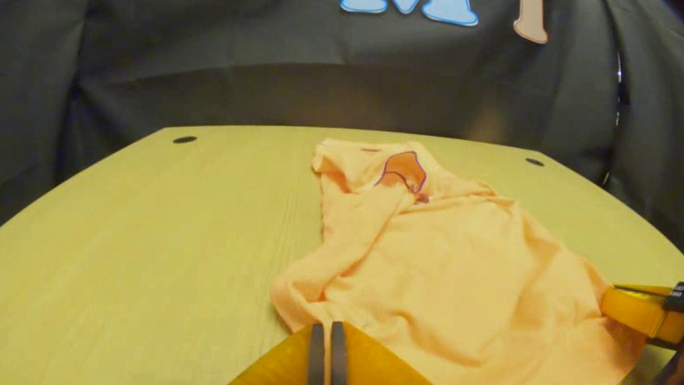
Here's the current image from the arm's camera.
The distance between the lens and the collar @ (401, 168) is 36.4 centimetres.
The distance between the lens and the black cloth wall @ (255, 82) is 69.9 centimetres.
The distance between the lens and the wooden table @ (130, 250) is 22.9 centimetres.
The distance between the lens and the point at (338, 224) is 29.1 centimetres.
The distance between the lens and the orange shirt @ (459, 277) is 23.6 centimetres.
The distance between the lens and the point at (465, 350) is 15.9 centimetres.
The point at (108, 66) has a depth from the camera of 61.6 centimetres.
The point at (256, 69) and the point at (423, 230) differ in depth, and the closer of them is the point at (423, 230).
